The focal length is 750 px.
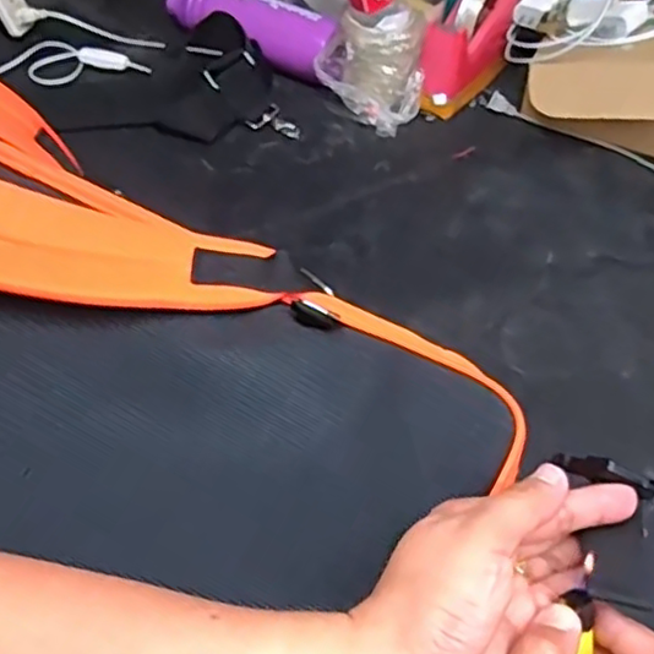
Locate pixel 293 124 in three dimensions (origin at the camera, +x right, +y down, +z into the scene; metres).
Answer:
(-0.039, -0.241, 0.897)

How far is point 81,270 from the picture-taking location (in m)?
0.41

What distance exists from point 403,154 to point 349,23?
0.16 metres

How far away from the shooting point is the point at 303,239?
0.77 meters

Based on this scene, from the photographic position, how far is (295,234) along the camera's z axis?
0.78 meters

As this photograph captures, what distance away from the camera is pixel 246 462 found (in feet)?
1.23

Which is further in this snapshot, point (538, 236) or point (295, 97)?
point (295, 97)

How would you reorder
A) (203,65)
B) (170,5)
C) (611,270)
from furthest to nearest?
(170,5)
(203,65)
(611,270)

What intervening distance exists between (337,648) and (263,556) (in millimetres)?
115

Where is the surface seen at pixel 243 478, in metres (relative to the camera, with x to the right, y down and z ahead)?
(-0.041, 0.074, 0.370)

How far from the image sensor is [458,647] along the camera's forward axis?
0.24 meters

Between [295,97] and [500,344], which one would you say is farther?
[295,97]

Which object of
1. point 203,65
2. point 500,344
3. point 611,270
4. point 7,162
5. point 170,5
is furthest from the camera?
point 170,5

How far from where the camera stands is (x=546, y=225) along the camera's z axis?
80.8 cm

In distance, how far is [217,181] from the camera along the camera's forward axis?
2.697 feet

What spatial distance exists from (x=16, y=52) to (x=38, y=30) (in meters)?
0.04

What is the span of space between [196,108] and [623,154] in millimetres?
510

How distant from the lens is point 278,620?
249 mm

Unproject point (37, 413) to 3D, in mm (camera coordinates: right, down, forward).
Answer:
(-148, 44, 391)

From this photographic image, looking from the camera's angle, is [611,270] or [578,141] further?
[578,141]

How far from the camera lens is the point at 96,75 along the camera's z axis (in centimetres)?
93.8

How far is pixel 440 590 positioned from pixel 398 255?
0.55 metres

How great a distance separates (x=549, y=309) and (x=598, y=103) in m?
0.28
